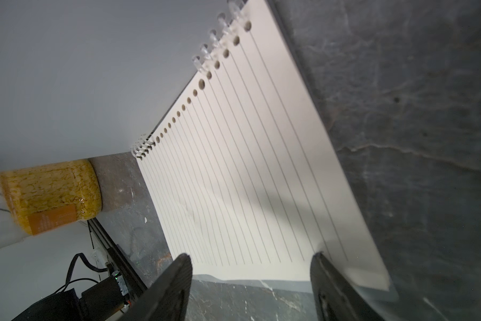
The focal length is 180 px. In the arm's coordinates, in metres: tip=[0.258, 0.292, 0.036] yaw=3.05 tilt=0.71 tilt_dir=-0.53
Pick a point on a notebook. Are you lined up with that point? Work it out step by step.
Notebook: pixel (253, 198)
Going straight down, the gripper lands at: (275, 239)
Error right in the picture: about -0.015 m
Error up in the picture: about 0.022 m
Picture right, in the arm's axes = (cos(yaw), sin(yaw)) = (cos(3.05), sin(3.05)) = (-0.996, 0.091)
Picture up, in the arm's axes = (-sin(yaw), cos(yaw)) = (-0.091, -0.996)
Move = error right * picture right + error up * picture up = -0.015 * (-0.996, 0.091) + 0.022 * (-0.091, -0.996) = (0.013, -0.023) m
Goal = tip + move = (0.258, 0.292) + (0.013, -0.023) = (0.271, 0.269) m
Distance to move = sqrt(0.013^2 + (-0.023)^2) = 0.026 m
Lined up (within 0.02 m)? 0.026 >= 0.02, so no
